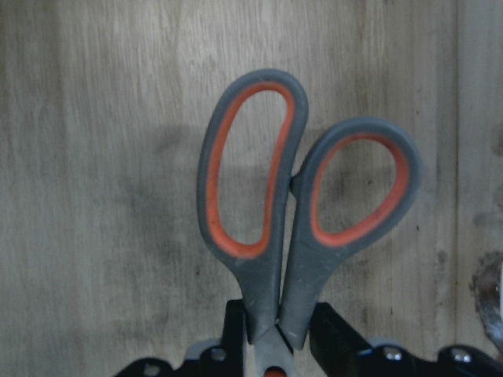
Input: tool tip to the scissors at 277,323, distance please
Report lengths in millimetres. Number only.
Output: 15
